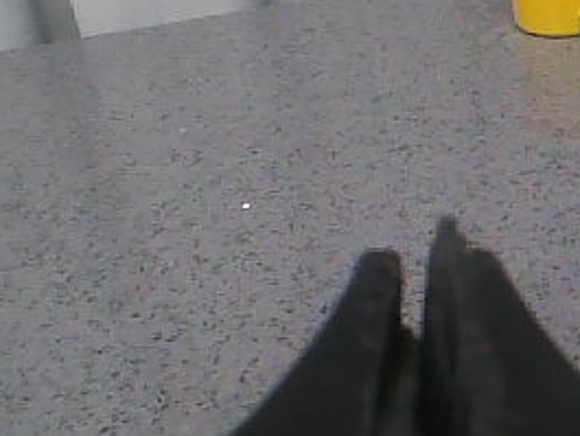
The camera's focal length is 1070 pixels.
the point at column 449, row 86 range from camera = 0.586 metres
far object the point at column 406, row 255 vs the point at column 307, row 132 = the point at column 307, row 132
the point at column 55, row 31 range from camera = 0.792 metres
